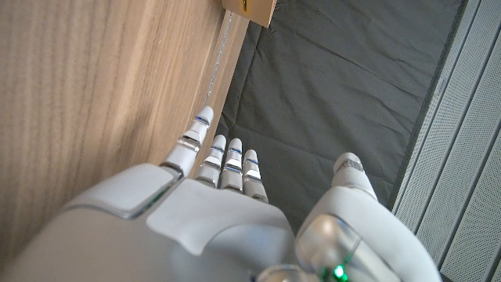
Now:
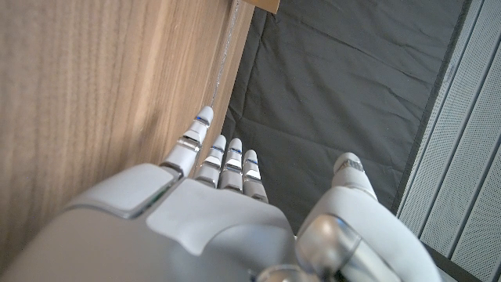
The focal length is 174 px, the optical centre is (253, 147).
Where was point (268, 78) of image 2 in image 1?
[262, 87]
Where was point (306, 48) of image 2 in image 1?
[301, 58]
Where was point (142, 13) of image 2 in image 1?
[119, 33]
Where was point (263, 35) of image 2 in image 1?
[258, 44]
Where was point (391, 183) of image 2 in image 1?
[383, 194]
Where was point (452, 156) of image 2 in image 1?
[442, 168]
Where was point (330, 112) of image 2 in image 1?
[323, 122]
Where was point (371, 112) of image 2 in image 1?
[363, 123]
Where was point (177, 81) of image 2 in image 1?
[161, 95]
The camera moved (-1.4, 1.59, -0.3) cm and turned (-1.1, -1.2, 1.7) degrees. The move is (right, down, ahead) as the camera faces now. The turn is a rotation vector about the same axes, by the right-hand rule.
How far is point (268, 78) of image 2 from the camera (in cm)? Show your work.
Match in image 1: (262, 87)
Lens distortion: small, but non-square pixels can throw off triangulation
Depth ≈ 66.7 cm
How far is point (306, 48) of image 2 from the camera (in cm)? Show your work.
Match in image 1: (301, 58)
Lens distortion: small, but non-square pixels can throw off triangulation
Depth ≈ 67.3 cm
